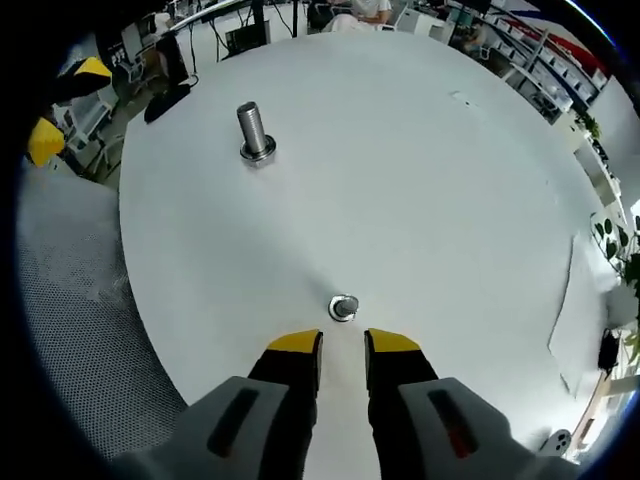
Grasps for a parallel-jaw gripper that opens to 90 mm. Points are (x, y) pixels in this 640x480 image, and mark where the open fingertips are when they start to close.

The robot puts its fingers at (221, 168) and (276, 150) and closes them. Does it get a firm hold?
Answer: No

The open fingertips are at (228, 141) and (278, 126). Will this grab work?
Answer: Yes

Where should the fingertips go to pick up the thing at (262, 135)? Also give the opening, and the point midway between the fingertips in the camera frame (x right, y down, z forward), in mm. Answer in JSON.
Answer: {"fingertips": [[229, 151], [277, 116]], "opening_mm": 59, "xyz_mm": [-76, -99, 170]}

